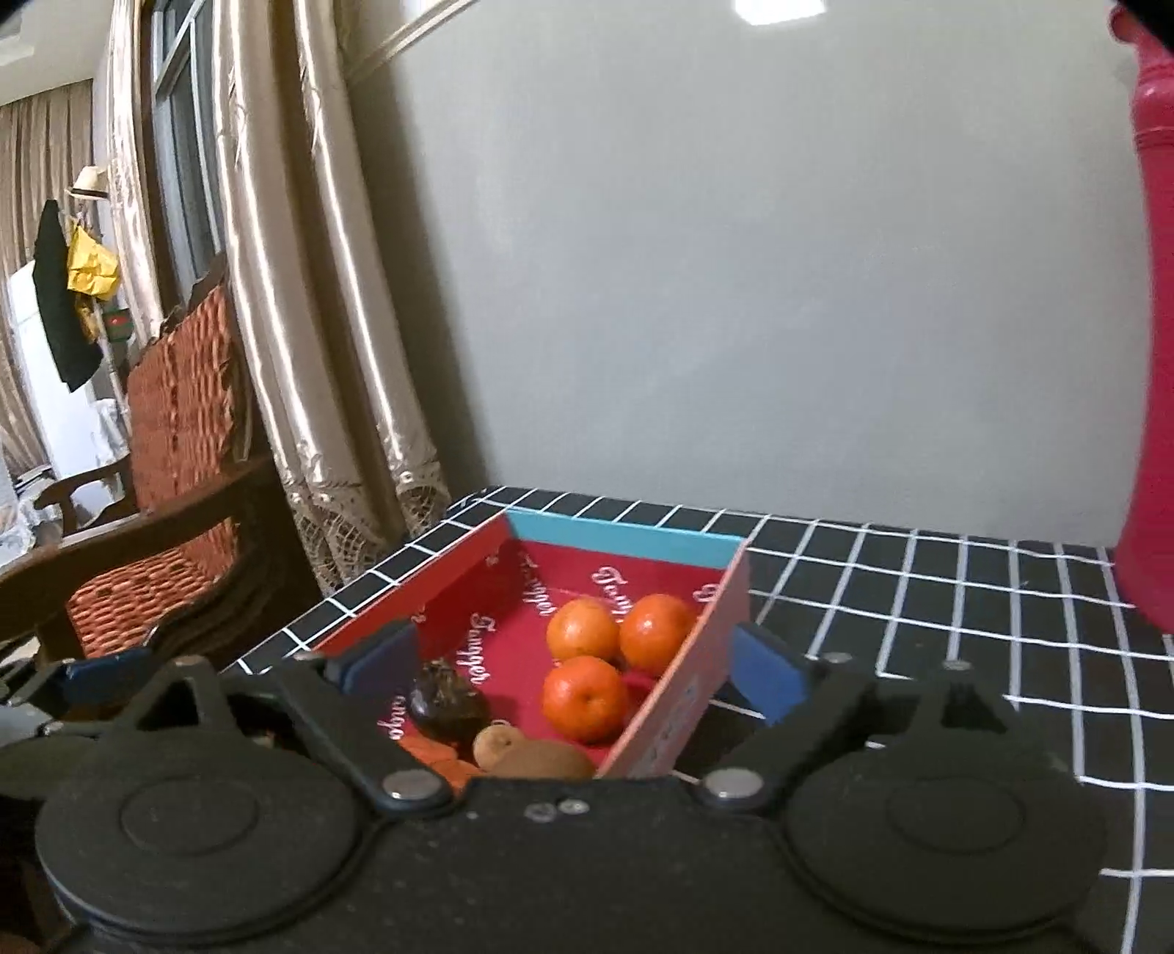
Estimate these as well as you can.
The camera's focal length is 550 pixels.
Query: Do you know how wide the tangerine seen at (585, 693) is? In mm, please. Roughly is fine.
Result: 40 millimetres
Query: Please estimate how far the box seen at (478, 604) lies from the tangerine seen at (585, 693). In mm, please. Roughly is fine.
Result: 134 millimetres
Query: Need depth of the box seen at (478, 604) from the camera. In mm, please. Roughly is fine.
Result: 348 millimetres
